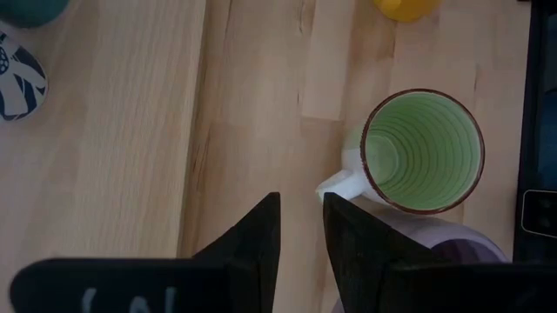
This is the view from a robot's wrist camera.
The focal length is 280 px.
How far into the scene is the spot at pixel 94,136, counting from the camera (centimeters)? ~24 centimeters
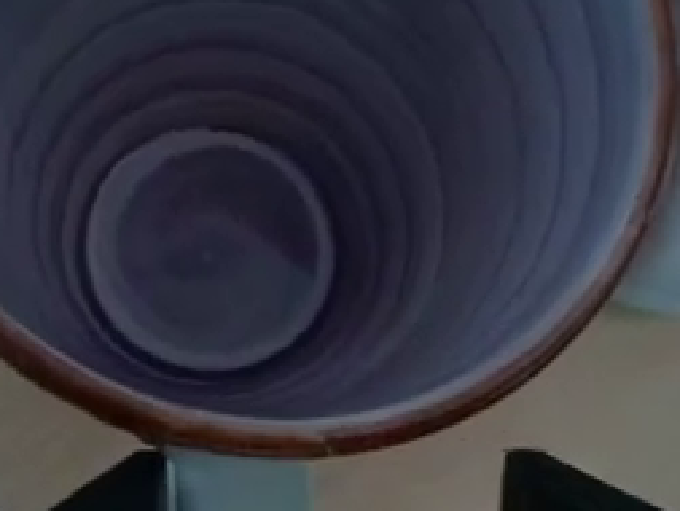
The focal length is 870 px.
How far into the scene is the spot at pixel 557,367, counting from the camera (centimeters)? ~25 centimeters
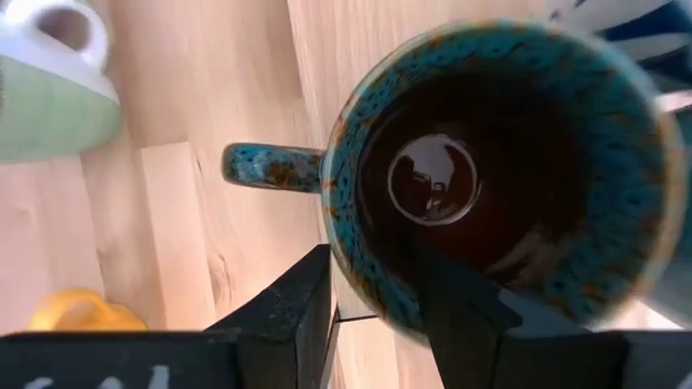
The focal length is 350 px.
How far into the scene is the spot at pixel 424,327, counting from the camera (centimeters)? ~10 centimeters
